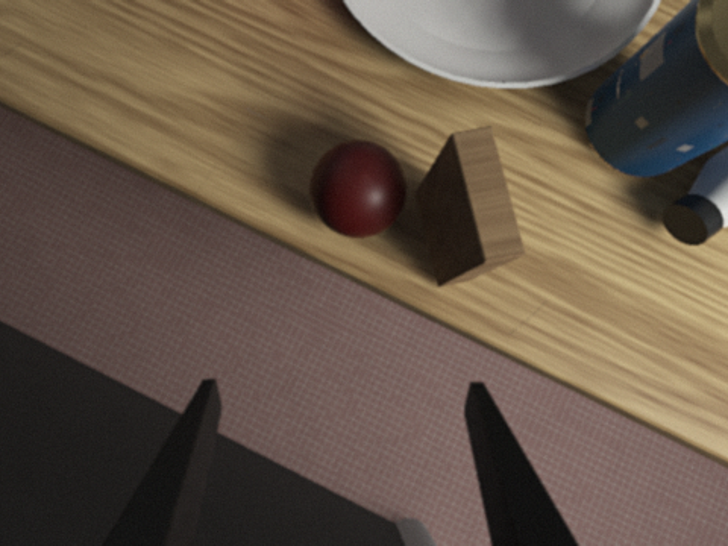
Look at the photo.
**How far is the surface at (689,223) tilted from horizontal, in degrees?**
90

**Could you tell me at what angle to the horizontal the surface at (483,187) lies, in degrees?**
0

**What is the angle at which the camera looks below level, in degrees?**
80

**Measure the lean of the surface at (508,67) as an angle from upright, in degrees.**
69

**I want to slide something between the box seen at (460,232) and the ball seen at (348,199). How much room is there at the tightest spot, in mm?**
12

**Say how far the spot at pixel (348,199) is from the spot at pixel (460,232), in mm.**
63

